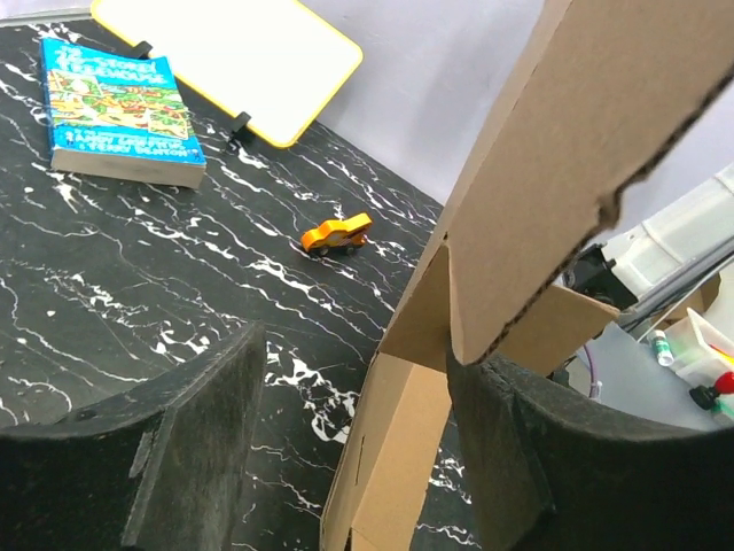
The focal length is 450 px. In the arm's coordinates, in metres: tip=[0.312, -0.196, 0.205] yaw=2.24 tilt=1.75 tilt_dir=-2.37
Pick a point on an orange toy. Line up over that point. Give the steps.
Orange toy: at (337, 235)
Spot straight below the gripper: (185, 539)
Gap right in the image ≈ 0.061 m
Gap up in the image ≈ 0.314 m
Image right, in the arm's axes = (cos(yaw), sin(yaw)) = (cos(2.24), sin(2.24)) = (-0.620, 0.784)
Image up, in the arm's axes = (-sin(yaw), cos(yaw)) = (-0.784, -0.620)
Move = gap right · image right + gap up · image up = 0.061 · (-0.620, 0.784) + 0.314 · (-0.784, -0.620) = (-0.284, -0.147) m
New position = tip + move = (0.312, -0.196) + (-0.284, -0.147) = (0.028, -0.343) m
Distance to move = √((-0.284)² + (-0.147)²) = 0.320 m
Already lined up (within 0.02 m)? 0.320 ≥ 0.02, so no
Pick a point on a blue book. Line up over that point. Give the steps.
Blue book: at (115, 109)
Spot straight below the gripper: (185, 539)
Gap right in the image ≈ -0.195 m
Gap up in the image ≈ 0.350 m
Image right, in the arm's axes = (cos(yaw), sin(yaw)) = (cos(2.24), sin(2.24)) = (-0.620, 0.784)
Image up, in the arm's axes = (-sin(yaw), cos(yaw)) = (-0.784, -0.620)
Move = gap right · image right + gap up · image up = -0.195 · (-0.620, 0.784) + 0.350 · (-0.784, -0.620) = (-0.153, -0.370) m
New position = tip + move = (0.312, -0.196) + (-0.153, -0.370) = (0.159, -0.566) m
Distance to move = √((-0.153)² + (-0.370)²) = 0.400 m
Already lined up (within 0.02 m)? 0.400 ≥ 0.02, so no
